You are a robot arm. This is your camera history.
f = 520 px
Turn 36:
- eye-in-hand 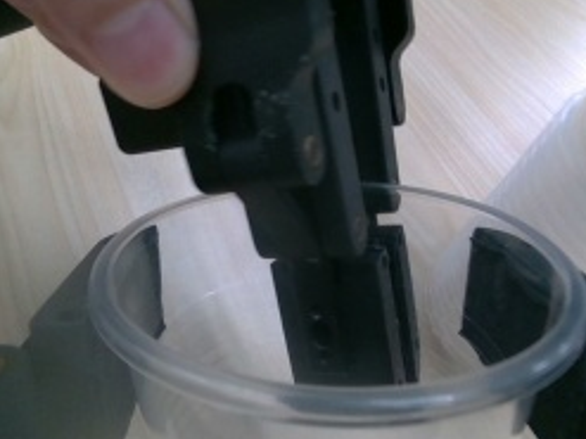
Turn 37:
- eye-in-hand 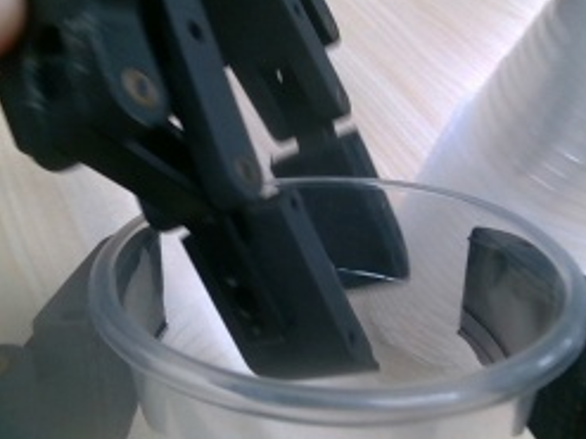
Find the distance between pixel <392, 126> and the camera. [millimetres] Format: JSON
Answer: {"result_mm": 307}
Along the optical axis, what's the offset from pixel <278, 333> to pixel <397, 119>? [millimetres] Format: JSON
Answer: {"result_mm": 214}
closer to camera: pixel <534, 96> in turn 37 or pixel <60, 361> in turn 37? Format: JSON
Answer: {"result": "pixel <60, 361> in turn 37"}
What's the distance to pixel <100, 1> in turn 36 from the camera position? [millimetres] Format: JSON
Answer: {"result_mm": 67}
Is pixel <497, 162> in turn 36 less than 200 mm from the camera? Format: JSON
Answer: {"result": false}
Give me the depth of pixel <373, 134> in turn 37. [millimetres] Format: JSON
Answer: {"result_mm": 300}
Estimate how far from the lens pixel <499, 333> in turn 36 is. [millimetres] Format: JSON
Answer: {"result_mm": 100}
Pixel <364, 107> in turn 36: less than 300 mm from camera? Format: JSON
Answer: {"result": true}
